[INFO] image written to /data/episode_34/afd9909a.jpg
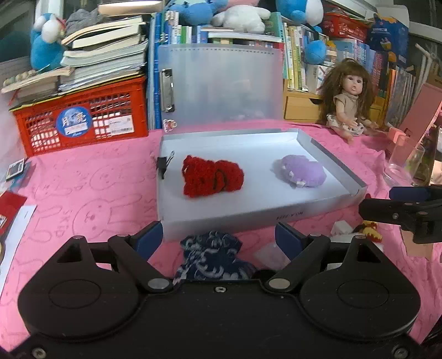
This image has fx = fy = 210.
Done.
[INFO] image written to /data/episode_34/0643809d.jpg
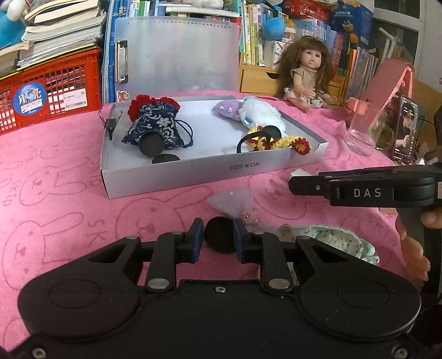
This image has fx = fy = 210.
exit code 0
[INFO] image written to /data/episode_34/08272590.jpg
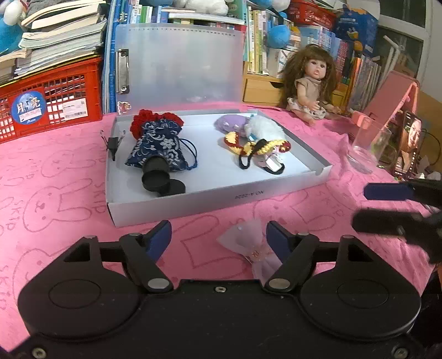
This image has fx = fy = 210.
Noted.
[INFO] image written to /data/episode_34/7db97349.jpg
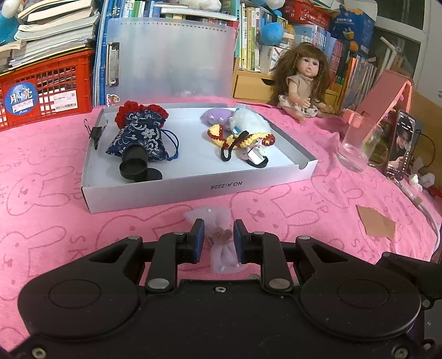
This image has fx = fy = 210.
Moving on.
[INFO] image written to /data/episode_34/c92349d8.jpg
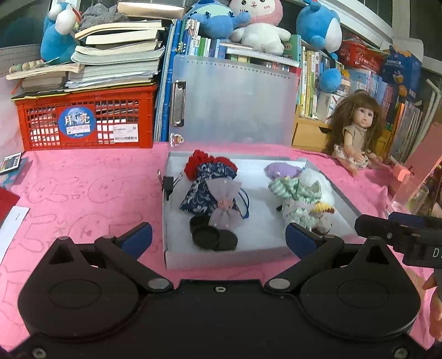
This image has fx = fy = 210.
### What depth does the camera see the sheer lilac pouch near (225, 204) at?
Around 0.261 m.

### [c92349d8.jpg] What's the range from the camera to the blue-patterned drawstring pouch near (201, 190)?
Approximately 0.281 m.

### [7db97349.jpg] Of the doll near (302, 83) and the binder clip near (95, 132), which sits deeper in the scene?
The doll is further.

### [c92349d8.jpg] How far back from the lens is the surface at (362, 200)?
About 0.381 m.

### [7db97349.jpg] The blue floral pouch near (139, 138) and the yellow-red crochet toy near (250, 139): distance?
roughly 0.155 m

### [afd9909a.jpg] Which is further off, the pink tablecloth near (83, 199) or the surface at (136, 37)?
The surface at (136, 37) is farther.

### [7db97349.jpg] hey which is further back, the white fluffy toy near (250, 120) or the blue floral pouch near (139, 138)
The white fluffy toy lies farther out.

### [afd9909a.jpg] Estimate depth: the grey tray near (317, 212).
Roughly 0.252 m.

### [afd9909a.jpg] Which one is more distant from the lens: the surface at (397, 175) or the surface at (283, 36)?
The surface at (283, 36).

